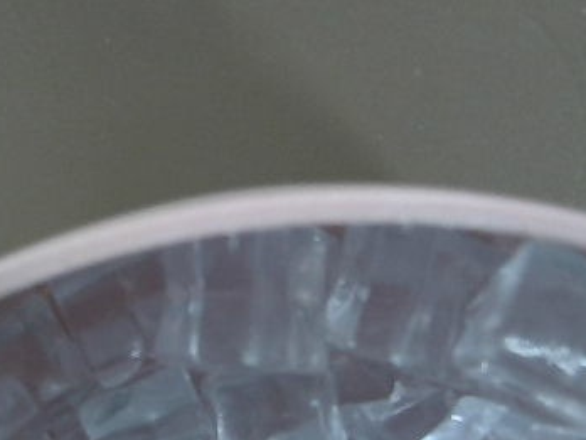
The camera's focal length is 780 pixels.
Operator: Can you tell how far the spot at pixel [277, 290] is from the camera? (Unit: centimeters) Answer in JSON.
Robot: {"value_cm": 16.1}
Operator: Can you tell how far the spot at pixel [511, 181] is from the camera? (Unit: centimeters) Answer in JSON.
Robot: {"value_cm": 18.8}
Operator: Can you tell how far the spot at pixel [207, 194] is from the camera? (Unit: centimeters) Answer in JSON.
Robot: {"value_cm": 18.0}
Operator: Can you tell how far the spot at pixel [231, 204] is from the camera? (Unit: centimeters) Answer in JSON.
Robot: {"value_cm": 18.1}
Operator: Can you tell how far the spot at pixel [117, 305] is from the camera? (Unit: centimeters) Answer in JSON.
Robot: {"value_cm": 16.1}
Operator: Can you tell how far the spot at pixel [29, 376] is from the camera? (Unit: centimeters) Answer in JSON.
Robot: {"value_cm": 15.6}
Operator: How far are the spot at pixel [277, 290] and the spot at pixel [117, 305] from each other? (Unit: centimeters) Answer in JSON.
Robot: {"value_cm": 3.4}
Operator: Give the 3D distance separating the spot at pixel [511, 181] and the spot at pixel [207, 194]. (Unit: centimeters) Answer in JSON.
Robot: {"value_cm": 7.1}
